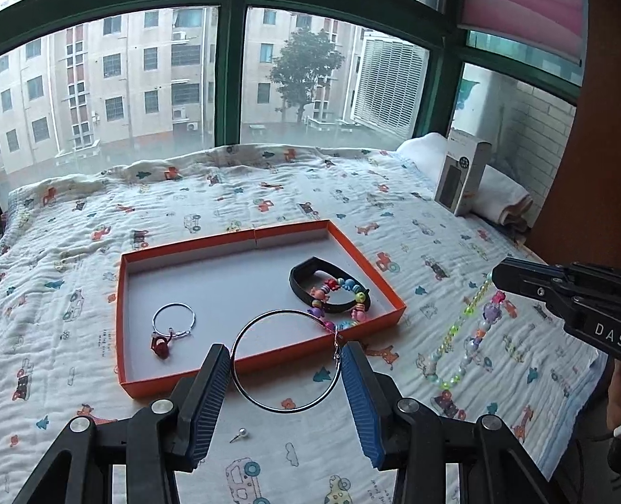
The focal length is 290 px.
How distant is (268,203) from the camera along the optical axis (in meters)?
0.512

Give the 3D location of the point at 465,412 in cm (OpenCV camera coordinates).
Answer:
(16.4, 16.0, 23.6)

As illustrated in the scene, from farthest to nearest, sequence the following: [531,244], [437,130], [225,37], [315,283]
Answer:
[437,130] > [531,244] > [225,37] > [315,283]

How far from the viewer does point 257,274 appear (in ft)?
1.196

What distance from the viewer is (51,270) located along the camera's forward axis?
0.303 m

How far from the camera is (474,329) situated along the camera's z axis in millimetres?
335

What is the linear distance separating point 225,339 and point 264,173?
41.1cm

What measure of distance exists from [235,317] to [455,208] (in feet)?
1.724

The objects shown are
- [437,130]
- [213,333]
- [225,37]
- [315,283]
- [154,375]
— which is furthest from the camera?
[437,130]

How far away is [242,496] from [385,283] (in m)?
0.272

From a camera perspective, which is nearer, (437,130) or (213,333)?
(213,333)

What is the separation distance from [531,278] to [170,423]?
0.652 ft

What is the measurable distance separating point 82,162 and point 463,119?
123.2 centimetres

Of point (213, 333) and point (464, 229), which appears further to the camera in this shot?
point (464, 229)

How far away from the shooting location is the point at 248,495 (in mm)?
162

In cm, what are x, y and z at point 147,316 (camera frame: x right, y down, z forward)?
(-18.0, 7.0, 28.5)

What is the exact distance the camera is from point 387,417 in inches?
2.82

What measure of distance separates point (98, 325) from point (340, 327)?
10.91 inches

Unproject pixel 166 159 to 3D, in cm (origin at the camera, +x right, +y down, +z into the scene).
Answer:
(-31.4, -21.1, 57.1)

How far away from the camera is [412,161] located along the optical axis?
0.755 meters

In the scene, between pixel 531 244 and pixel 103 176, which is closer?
pixel 103 176

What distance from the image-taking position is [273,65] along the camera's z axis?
56.1 cm

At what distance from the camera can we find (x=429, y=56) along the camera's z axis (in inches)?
27.44
